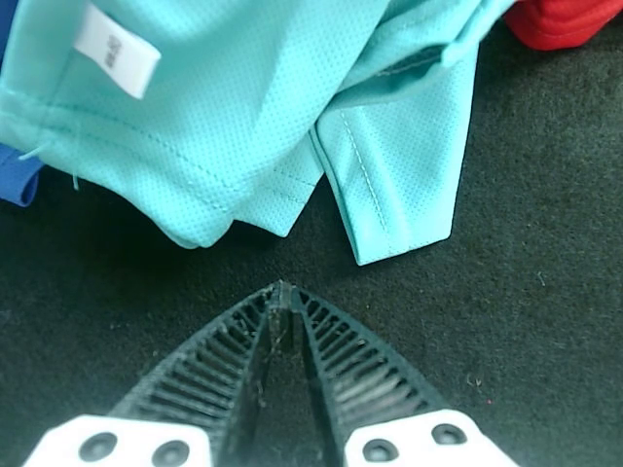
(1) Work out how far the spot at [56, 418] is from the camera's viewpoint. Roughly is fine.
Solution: 6 in
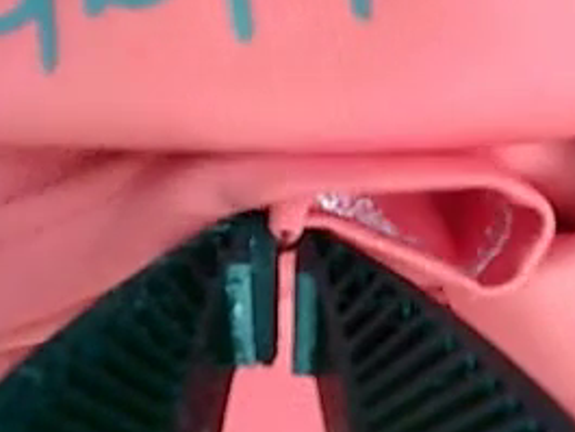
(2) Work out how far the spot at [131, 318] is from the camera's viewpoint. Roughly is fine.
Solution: 4 in
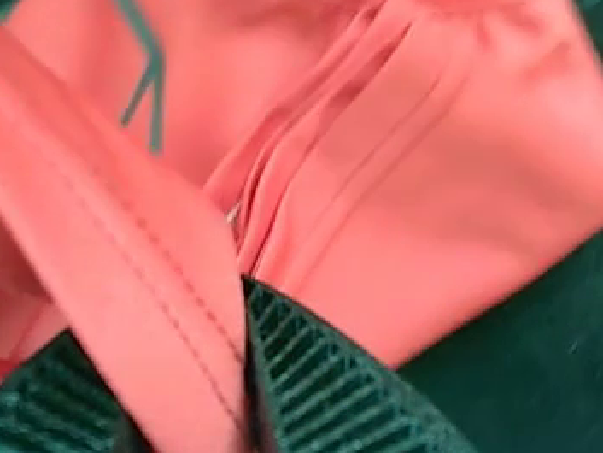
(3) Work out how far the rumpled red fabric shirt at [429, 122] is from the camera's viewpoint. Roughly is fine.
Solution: 7 in
